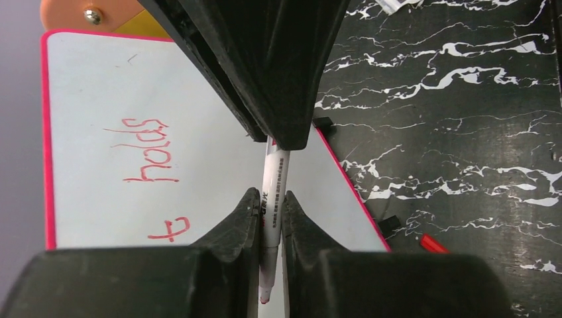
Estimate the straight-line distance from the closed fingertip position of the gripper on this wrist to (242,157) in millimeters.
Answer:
169

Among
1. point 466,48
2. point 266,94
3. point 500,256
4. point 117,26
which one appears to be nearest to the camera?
point 266,94

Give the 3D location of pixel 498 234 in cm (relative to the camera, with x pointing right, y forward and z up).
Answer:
(23.1, 29.4, -7.6)

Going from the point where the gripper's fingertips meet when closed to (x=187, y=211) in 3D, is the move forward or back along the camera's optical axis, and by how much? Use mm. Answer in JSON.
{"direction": "forward", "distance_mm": 105}

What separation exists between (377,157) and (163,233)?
270 mm

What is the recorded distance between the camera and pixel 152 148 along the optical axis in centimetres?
27.9

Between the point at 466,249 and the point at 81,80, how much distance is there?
1.456ft

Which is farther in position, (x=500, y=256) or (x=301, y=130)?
(x=500, y=256)

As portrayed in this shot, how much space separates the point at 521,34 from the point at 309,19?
1.248ft

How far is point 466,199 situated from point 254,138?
0.975 ft

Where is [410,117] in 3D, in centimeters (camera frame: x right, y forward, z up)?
(17.3, 36.5, 5.7)

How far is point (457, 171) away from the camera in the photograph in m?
0.326

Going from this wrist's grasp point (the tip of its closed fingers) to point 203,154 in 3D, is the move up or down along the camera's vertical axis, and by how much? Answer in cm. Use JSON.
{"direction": "up", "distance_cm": 2.5}

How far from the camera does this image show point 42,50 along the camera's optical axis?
296mm

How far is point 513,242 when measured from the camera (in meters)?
0.287

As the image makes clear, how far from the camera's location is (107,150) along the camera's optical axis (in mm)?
260

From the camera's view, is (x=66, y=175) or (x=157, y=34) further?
(x=157, y=34)

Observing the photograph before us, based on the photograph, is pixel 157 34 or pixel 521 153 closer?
pixel 521 153

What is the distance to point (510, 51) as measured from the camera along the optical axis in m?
0.333

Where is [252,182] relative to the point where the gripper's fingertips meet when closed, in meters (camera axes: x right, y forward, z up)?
(-0.022, 0.149, -0.004)

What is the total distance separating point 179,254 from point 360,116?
393 mm

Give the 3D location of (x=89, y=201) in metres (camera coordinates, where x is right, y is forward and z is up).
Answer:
(-0.149, 0.228, -0.032)

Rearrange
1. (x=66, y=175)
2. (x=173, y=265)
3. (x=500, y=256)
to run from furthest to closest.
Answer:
1. (x=500, y=256)
2. (x=66, y=175)
3. (x=173, y=265)

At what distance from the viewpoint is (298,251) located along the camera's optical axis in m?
0.071

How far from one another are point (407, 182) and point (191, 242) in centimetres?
25.8

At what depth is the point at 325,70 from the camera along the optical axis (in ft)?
1.445

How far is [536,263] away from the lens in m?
0.275
